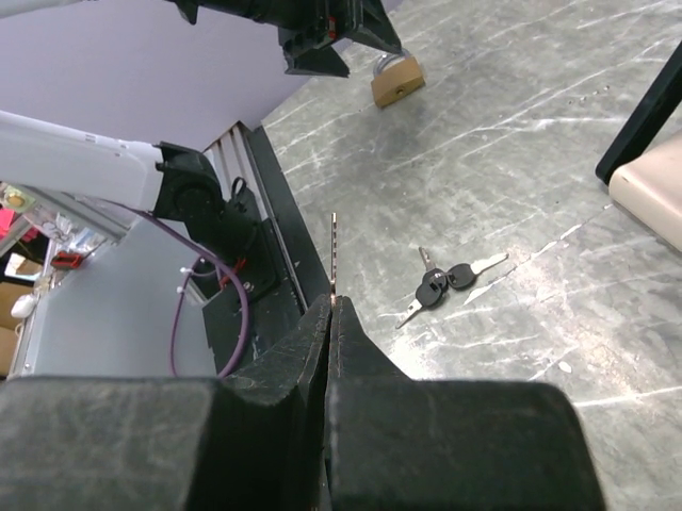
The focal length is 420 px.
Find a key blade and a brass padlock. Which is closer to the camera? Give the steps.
Key blade: at (482, 265), depth ≈ 35.9 cm
Brass padlock: at (396, 80), depth ≈ 53.0 cm
Depths: 35.9 < 53.0
Closer: key blade
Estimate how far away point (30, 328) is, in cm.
79.3
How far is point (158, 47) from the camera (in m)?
0.625
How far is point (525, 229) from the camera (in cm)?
35.4
